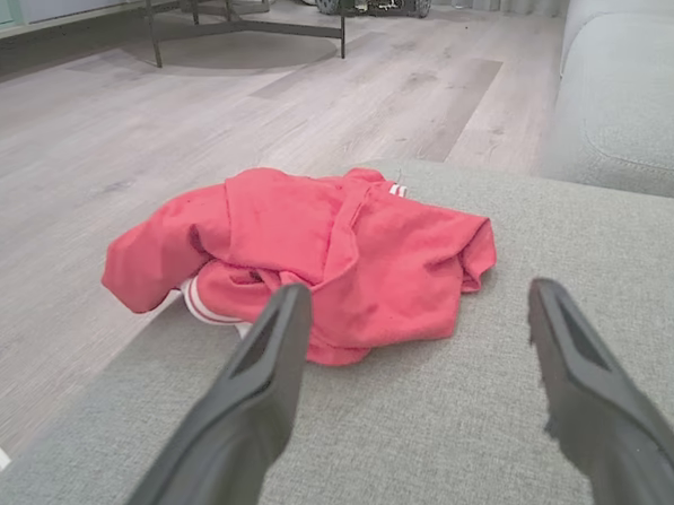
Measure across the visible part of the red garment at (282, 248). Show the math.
True span ≈ 17.6 cm
Edges: (154, 213), (458, 298)
Span in pixels = √((458 − 154)² + (298 − 213)²) = 316 px
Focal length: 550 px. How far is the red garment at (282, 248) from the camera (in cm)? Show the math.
Depth = focal length × true span / span in pixels = 550 × 17.6 / 316 = 30.6 cm
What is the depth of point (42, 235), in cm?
104.2
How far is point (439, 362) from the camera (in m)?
0.288
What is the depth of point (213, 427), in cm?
7.1
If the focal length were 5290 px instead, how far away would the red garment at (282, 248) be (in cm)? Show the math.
Depth = focal length × true span / span in pixels = 5290 × 17.6 / 316 = 294.6 cm
